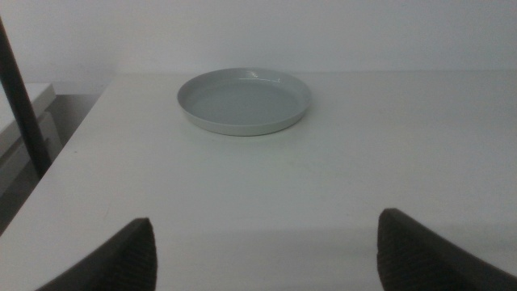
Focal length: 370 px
How far into the scene is the dark pole, counting from the camera?
Answer: 362 mm.
In this wrist-cam shot, is the dark pole on the left or the right side of the fingers?
Answer: Left.
